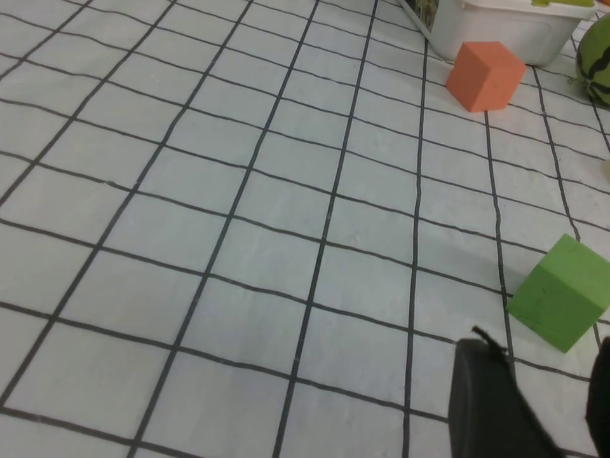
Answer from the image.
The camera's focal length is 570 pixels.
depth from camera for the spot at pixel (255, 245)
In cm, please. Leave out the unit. 27.8
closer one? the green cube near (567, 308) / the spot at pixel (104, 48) green cube near (567, 308)
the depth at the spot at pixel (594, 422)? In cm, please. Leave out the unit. 10.9
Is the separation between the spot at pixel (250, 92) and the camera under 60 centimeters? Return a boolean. true
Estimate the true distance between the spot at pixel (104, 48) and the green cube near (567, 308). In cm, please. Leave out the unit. 31.0
